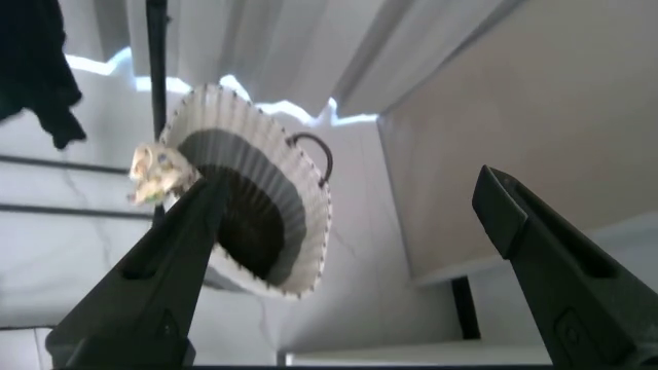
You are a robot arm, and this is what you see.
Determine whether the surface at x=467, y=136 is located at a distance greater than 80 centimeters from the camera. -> yes
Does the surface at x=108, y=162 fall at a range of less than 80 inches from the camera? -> yes
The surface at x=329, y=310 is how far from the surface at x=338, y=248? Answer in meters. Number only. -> 0.225
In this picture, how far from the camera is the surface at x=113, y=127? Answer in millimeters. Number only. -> 1047
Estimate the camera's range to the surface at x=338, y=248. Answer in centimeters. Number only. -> 123.7
